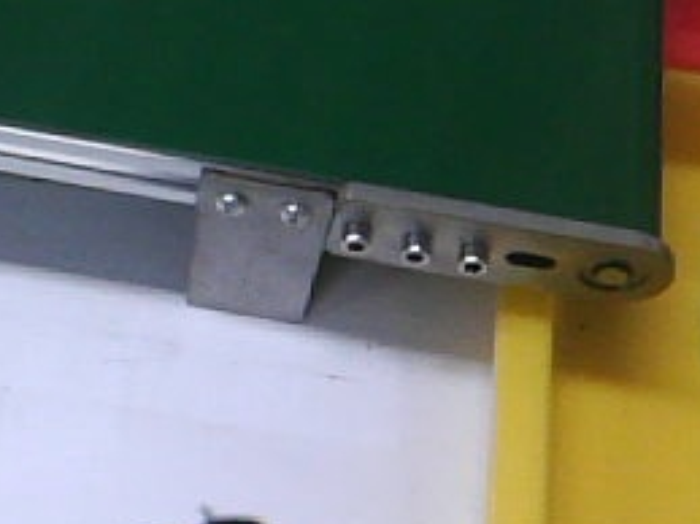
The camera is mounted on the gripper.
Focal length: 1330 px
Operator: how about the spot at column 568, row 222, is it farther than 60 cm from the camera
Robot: No.
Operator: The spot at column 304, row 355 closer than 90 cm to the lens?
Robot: Yes.
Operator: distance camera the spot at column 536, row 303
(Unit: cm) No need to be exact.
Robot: 36 cm.
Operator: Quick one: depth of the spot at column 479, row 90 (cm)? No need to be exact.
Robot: 34 cm.
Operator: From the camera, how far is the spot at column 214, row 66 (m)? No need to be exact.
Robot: 0.33 m.
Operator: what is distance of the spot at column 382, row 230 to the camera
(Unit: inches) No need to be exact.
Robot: 13 in.
